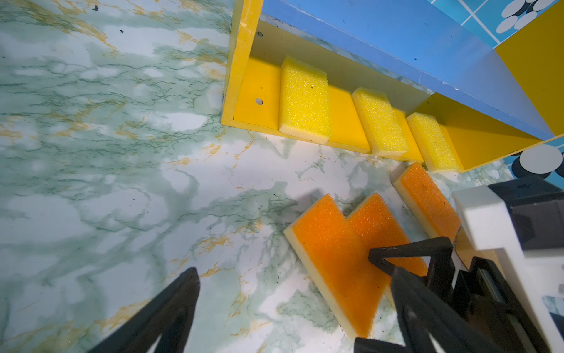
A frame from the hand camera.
The overhanging blue board seen at (x=397, y=37) — how far ahead of the fingertips along the approach axis? Use a full sentence. -> The axial distance from the jaws to the overhanging blue board seen at (x=397, y=37) is 6.6 inches.
how far to strafe and how far to raise or lower to aim at the overhanging blue board seen at (x=397, y=37)
Use a full sentence. -> The in-plane displacement between the gripper axis and the overhanging blue board seen at (x=397, y=37) amounts to 4.2 inches right and 4.2 inches up.
